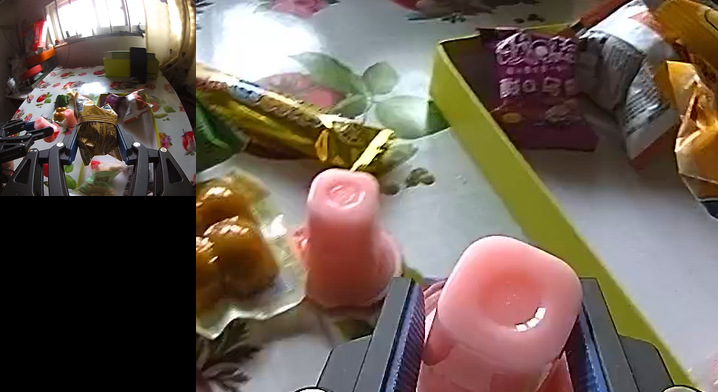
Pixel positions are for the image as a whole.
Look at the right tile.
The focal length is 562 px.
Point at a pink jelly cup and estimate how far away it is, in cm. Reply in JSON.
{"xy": [504, 326], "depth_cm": 9.4}
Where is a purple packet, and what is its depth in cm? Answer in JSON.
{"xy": [543, 89], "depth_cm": 27.5}
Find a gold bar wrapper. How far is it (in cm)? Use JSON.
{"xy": [292, 116], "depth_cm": 24.7}
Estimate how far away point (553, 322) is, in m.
0.10
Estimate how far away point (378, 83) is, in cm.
31.0
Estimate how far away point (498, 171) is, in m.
0.26
